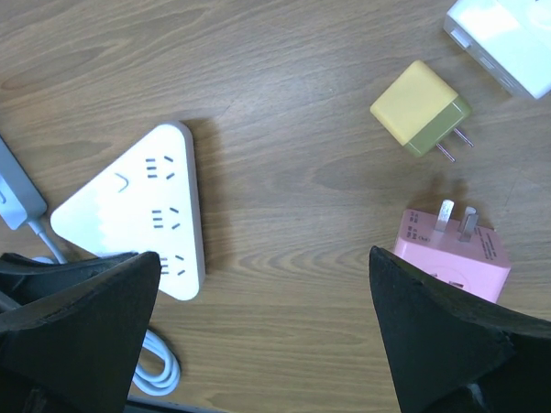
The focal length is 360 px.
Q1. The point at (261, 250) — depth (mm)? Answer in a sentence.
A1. Along the camera's viewing axis, the point at (261, 250) is 316 mm out.

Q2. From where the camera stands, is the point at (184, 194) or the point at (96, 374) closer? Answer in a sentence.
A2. The nearer to the camera, of the point at (184, 194) and the point at (96, 374), is the point at (96, 374).

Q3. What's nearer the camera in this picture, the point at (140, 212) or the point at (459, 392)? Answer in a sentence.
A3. Between the point at (140, 212) and the point at (459, 392), the lens is nearest to the point at (459, 392).

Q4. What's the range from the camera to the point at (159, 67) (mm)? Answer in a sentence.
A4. Relative to the camera, the point at (159, 67) sits at a depth of 299 mm.

